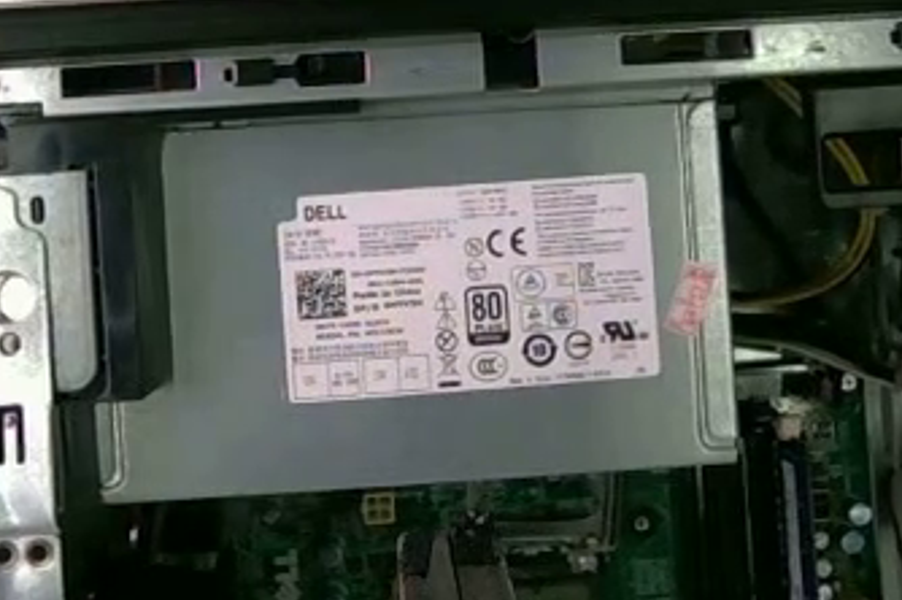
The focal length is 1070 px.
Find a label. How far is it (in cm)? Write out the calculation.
Position in the image: (428, 290)
Edge pixels: (284, 300), (654, 276)
Apparent size = sqrt((654 - 284)**2 + (300 - 276)**2) = 371 px
Actual size ~ 7.7 cm
Depth = focal length * actual size / apparent size = 1070 * 7.7 / 371 = 22.2 cm
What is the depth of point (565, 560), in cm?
35.8
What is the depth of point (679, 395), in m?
0.222
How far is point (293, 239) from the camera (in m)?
0.221
